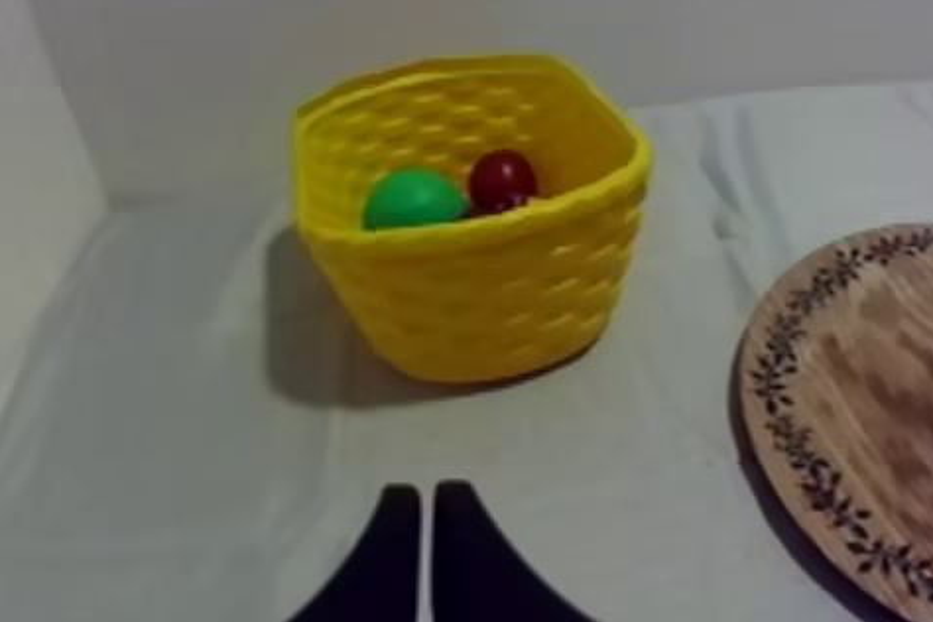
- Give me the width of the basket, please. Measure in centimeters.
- 17.9 centimetres
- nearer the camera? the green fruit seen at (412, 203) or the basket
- the basket
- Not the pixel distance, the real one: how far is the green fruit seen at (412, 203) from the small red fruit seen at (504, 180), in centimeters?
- 8.8 centimetres
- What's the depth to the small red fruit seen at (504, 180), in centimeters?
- 52.7 centimetres
